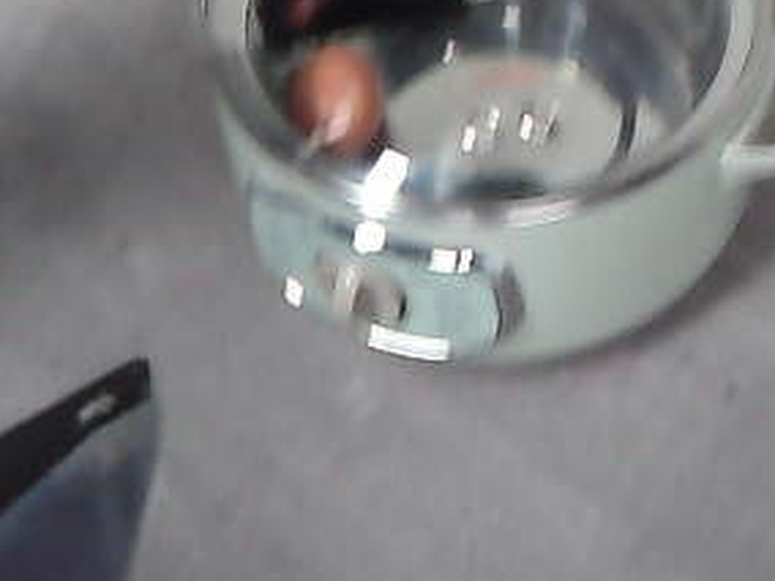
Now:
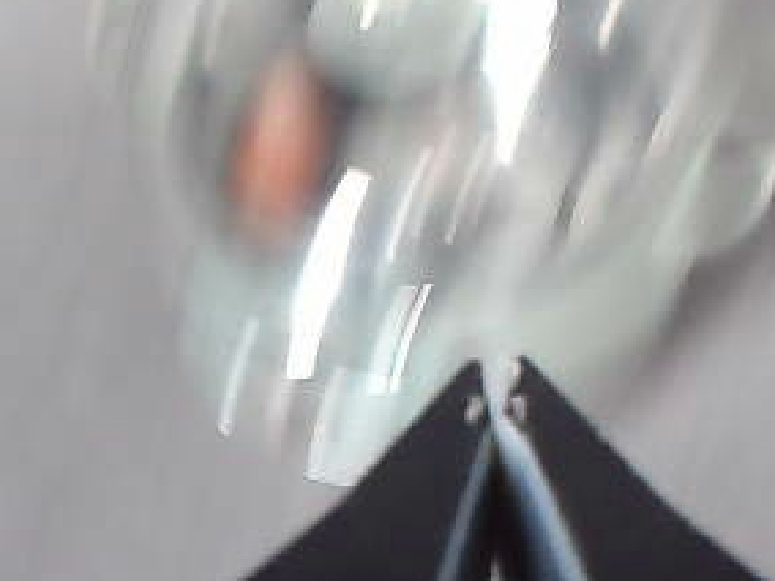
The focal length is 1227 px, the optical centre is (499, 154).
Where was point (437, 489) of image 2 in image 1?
on the gripper
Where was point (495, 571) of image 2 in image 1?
on the gripper
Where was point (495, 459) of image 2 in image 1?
on the gripper
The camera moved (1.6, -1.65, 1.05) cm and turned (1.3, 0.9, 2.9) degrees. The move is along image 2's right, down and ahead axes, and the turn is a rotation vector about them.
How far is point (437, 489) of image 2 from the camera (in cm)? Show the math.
Match in image 1: it moves with the camera, so can't triangulate
Depth ≈ 9.9 cm
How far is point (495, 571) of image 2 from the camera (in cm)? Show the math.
Match in image 1: it moves with the camera, so can't triangulate
Depth ≈ 12.4 cm
